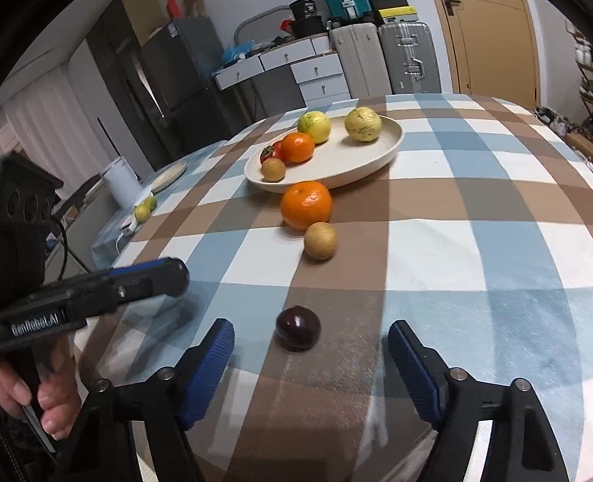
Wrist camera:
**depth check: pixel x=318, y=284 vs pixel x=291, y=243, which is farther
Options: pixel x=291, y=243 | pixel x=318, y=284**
pixel x=291, y=243

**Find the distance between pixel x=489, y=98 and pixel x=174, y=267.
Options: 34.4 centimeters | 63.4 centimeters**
63.4 centimeters

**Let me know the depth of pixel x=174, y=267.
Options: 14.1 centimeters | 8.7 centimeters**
14.1 centimeters

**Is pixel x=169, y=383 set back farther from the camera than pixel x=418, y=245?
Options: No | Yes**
No

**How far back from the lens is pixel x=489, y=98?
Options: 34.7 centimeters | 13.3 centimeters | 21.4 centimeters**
34.7 centimeters

